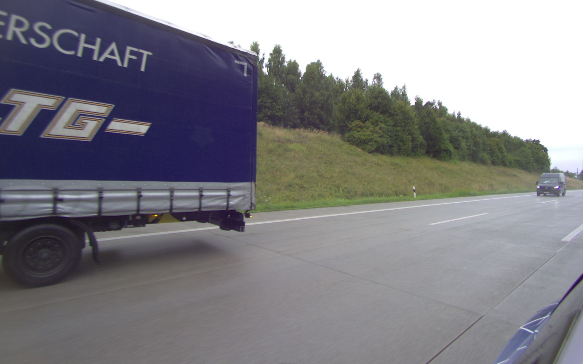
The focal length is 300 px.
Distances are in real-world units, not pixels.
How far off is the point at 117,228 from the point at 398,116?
43357mm

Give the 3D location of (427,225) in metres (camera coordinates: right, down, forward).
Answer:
(4.55, 1.47, 9.82)

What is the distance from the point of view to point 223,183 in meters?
5.77

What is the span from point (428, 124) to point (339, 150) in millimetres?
26626

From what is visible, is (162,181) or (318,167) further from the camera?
(318,167)

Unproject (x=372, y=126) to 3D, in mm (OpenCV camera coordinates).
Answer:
(11490, -6830, 40689)

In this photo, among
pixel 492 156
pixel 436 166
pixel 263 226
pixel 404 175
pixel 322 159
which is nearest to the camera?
pixel 263 226

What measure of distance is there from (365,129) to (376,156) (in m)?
4.05

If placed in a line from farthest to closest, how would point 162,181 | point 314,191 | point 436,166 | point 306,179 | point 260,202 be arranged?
point 436,166, point 306,179, point 314,191, point 260,202, point 162,181

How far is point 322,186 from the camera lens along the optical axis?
23.2 metres

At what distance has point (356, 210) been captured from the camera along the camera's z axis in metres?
14.2

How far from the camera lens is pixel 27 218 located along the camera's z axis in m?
4.03

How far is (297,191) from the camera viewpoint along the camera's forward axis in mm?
20579

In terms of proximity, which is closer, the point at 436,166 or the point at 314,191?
the point at 314,191

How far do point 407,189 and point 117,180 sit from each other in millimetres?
29094

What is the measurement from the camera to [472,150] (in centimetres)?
6855

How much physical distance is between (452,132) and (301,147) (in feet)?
135

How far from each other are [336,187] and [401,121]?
91.9ft

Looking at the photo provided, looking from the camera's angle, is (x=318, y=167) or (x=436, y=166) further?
(x=436, y=166)

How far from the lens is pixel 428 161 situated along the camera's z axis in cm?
4740

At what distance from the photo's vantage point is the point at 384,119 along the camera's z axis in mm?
42186

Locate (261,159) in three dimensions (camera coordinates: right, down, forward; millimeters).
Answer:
(-2150, -1508, 24857)

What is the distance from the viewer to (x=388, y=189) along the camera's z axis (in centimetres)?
2762
